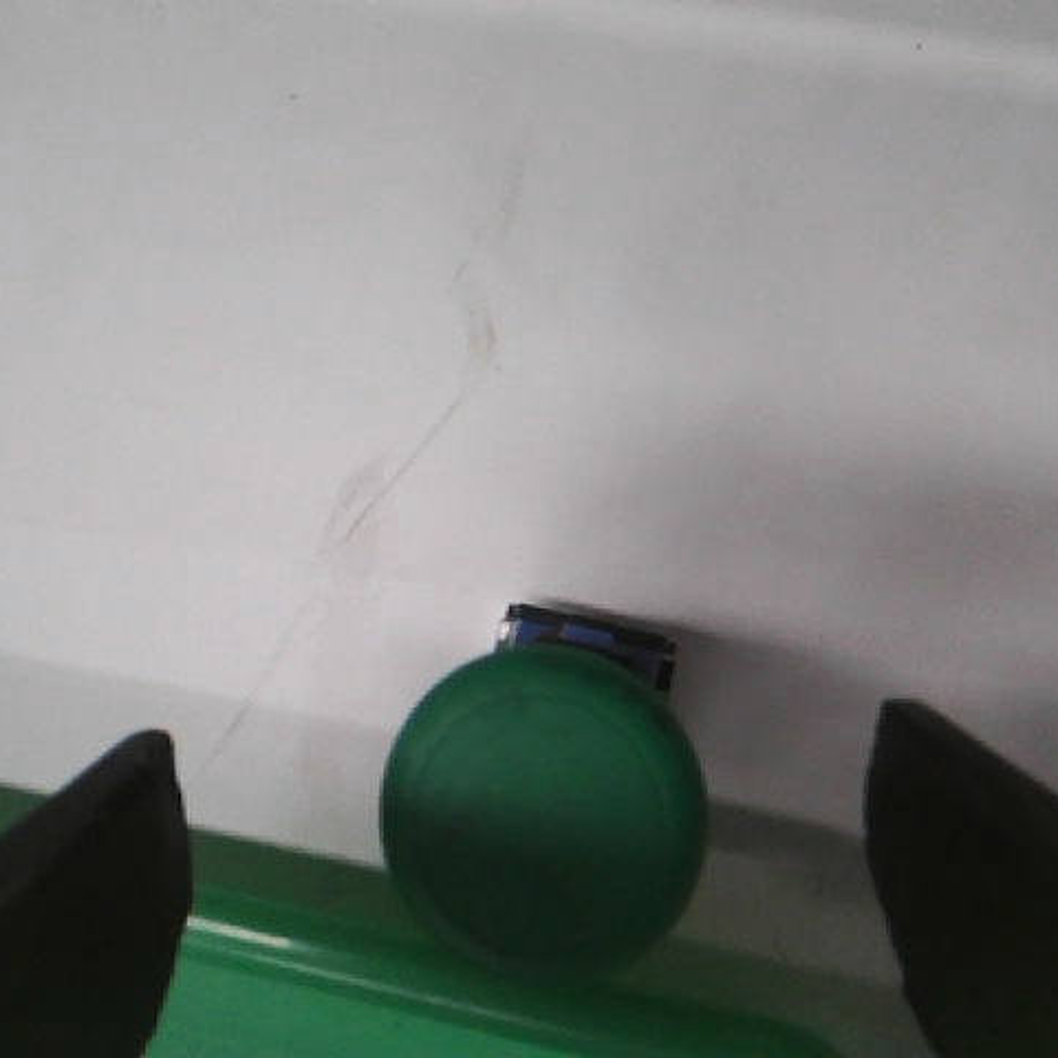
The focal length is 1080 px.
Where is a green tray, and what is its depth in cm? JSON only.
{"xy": [305, 959], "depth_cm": 17.6}
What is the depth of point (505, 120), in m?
0.210
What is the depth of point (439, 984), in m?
0.173
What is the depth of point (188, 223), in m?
0.215
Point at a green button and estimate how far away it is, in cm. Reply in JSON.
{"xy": [545, 803], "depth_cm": 12.7}
